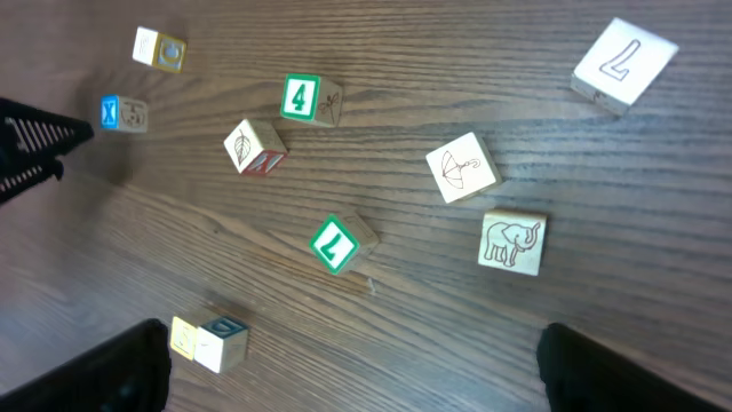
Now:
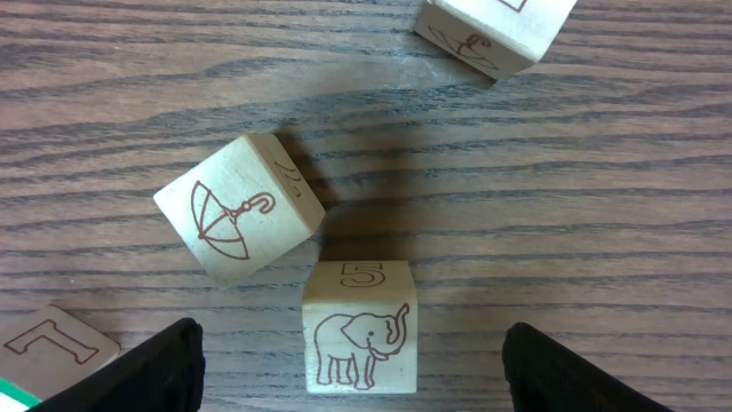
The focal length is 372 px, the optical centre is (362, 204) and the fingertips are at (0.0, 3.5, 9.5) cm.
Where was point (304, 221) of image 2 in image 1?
[493, 174]
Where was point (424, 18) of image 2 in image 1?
[573, 82]
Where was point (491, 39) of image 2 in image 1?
[605, 93]
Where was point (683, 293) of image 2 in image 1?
out of view
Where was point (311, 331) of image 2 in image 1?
[486, 229]
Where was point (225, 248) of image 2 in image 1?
[453, 182]
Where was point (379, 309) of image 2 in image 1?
[523, 223]
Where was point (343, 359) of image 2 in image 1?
[500, 247]
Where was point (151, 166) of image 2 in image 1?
[416, 149]
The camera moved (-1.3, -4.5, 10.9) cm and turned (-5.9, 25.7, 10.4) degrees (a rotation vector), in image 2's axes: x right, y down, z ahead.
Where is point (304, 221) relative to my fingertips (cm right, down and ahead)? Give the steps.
Same point in image 1: (493, 174)
Lens distortion: small
With the camera's turn undone = (493, 174) rotated by (5.9, -25.7, -10.4) degrees = (312, 129)
Disparity in y = 129 - 221 = -92 px
Pixels from centre = 129 - 204 = -75 px
Depth = (focal length * move down - pixels from centre * move ahead) / disparity = (372 * (-4.5) - (-75) * 10.9) / (-92) = (-1674 - (-817.5)) / (-92) = -856.5 / (-92) = 9.3 cm
Right of the camera = (x - centre x) * depth / focal length = (304 - 362) * 9.3 / 372 = -1.5 cm
Down from the camera = (y - centre y) * depth / focal length = (221 - 204) * 9.3 / 372 = 0.4 cm
From the fingertips = (right, down, depth) - fingertips = (-1.5, 0.4, 9.3) - (0.0, 3.5, 9.5) = (-1.5, -3.1, -0.2) cm
Between the fingers? no
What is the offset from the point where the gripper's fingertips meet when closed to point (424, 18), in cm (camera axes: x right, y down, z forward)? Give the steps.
Same point in image 1: (573, 82)
Lens distortion: small
With the camera's turn undone = (573, 82) rotated by (5.9, -25.7, -10.4) degrees = (366, 36)
Disparity in x = 366 - 424 = -58 px
Pixels from centre = 366 - 362 = 4 px
Depth = (focal length * move right - pixels from centre * move ahead) / disparity = (372 * (-1.3) - 4 * 10.9) / (-58) = (-483.6 - 43.6) / (-58) = -527.2 / (-58) = 9.1 cm
Right of the camera = (x - centre x) * depth / focal length = (424 - 362) * 9.1 / 372 = 1.5 cm
Down from the camera = (y - centre y) * depth / focal length = (18 - 204) * 9.1 / 372 = -4.5 cm
From the fingertips = (right, down, depth) - fingertips = (1.5, -4.5, 9.1) - (0.0, 3.5, 9.5) = (1.5, -8.0, -0.4) cm
Between the fingers? no
